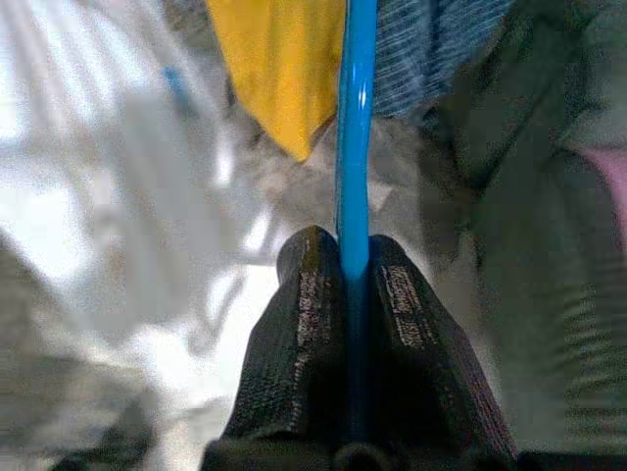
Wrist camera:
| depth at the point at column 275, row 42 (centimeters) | 63.4 |
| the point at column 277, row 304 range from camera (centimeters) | 6.8 |
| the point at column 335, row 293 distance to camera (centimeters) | 6.9 |
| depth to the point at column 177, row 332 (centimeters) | 73.8 |
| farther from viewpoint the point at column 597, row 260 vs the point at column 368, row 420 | point at column 597, row 260 |
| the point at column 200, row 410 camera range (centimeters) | 67.1 |
